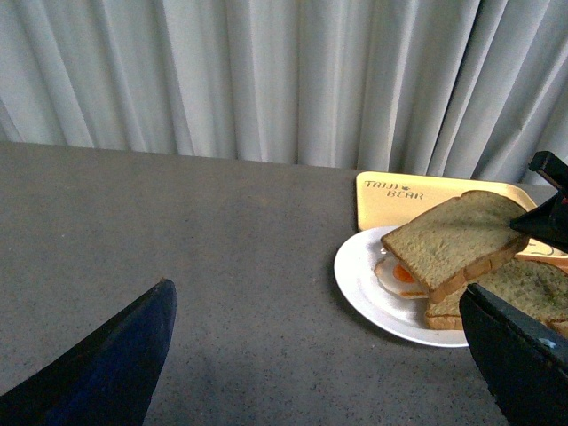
**From the camera, how far is the spot at x=52, y=171 in mm? A rough figure will do.**
728

**How much distance separates the camera from the plate @ x=358, y=280 in mm? A rough figure will do.**
431

**what is distance of the spot at x=550, y=241 to the camera
I need it in mm. A rough figure will do.**
331

**How much distance lies between the plate @ x=358, y=280 and the spot at x=93, y=80, point to point in mm? A rough figure will do.**
669

**From where the camera sits, does the spot at x=492, y=241 lie nearer than the spot at x=327, y=261? True or false?**
true

**distance from camera to the spot at x=368, y=225 in mm? A rough figure will do.**
556

**please estimate depth for the spot at x=93, y=80
I need it in mm. A rough figure will do.**
723

